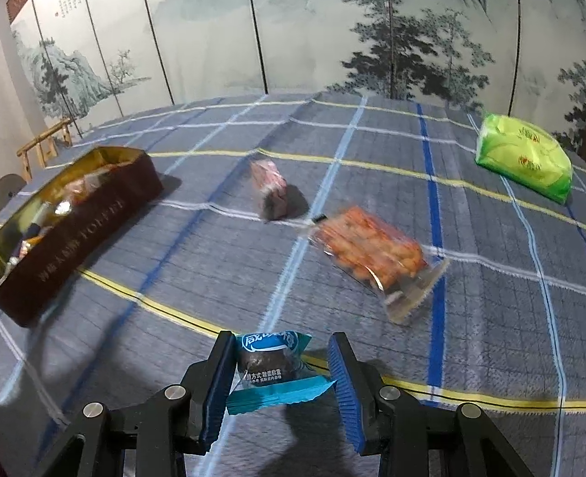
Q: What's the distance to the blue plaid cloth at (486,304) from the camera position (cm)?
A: about 15.6 centimetres
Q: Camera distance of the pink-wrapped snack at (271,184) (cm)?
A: about 22.1 centimetres
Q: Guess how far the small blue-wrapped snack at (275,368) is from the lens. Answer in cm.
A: about 10.0 centimetres
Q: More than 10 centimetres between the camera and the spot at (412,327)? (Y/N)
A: Y
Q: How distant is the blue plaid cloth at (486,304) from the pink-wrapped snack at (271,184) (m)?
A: about 0.184 metres
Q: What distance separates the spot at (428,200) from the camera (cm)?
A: about 24.0 centimetres
